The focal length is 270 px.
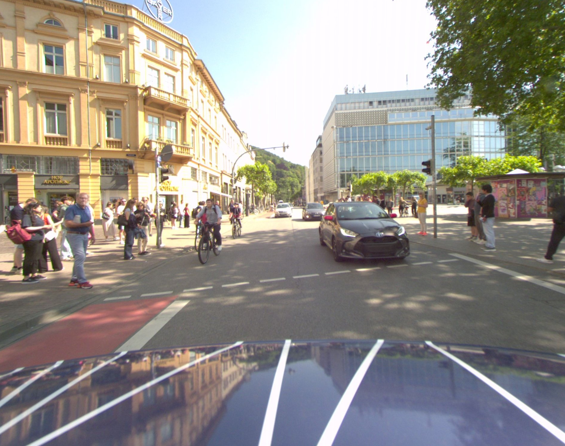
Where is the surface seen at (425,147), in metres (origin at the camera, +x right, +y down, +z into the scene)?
(37.71, -20.08, 69.82)

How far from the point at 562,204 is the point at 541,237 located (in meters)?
6.01

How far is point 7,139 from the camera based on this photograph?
18230mm

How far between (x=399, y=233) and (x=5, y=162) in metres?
25.4

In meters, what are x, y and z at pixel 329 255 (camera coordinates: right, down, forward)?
(1.29, 0.88, 7.56)

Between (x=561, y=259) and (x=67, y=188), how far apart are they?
2582 centimetres

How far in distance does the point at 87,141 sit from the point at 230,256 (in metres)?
17.9

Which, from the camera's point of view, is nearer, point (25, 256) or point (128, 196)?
point (25, 256)

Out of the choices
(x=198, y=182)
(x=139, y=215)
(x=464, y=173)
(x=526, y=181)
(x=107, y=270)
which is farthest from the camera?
(x=198, y=182)

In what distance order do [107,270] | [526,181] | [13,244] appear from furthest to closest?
1. [526,181]
2. [107,270]
3. [13,244]

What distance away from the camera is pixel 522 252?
7.56 metres

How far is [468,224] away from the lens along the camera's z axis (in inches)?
357

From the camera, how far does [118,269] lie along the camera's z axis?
747 cm

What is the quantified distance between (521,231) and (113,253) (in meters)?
16.4

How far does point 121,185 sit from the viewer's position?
20.9 m

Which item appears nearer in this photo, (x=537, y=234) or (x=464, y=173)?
(x=537, y=234)

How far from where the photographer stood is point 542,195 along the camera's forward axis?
16.5 m

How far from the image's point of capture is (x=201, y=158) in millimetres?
28284

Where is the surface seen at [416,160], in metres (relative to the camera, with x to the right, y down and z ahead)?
(35.28, -16.49, 69.81)

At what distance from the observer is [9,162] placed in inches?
742

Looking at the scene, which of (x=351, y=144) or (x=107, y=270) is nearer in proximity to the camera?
(x=107, y=270)

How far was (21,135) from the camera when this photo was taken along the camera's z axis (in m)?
18.4

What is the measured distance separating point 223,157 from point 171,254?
100ft
